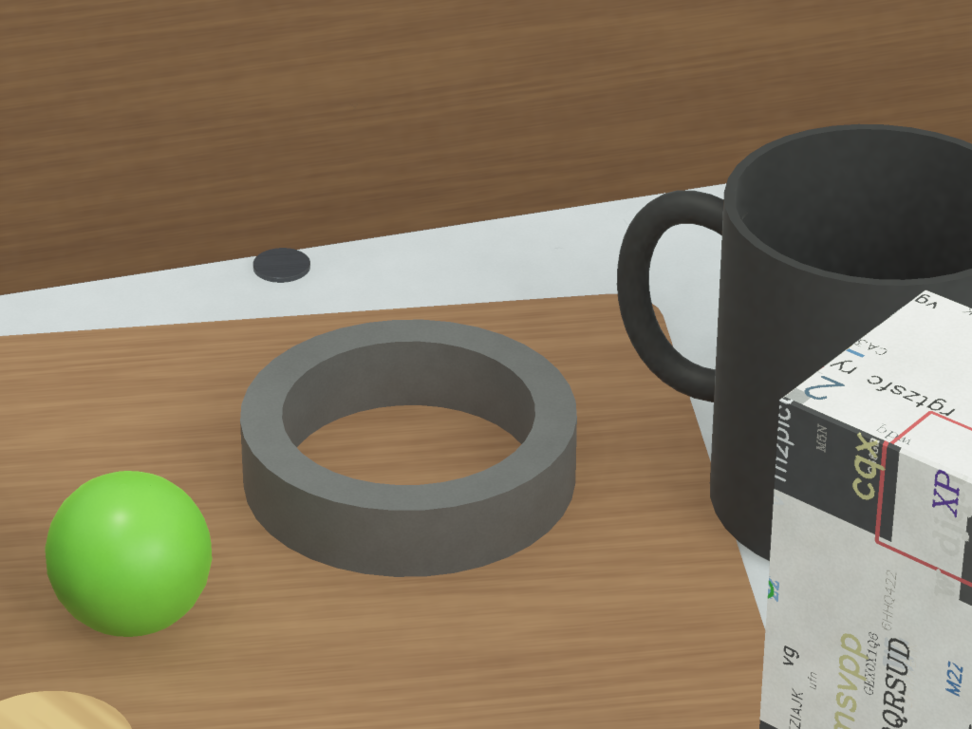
Out of the coin @ [281, 265] and the ball @ [128, 553], closest to the camera is the ball.
The point at [829, 168] lies at roughly 38.1 inches from the camera.
The camera's distance to the point at [630, 635] comes out to 36.5 inches.
The point at [329, 592] is at a depth of 37.1 inches.
Depth comparison of the point at [818, 664] and the point at [713, 309]: the farther is the point at [713, 309].
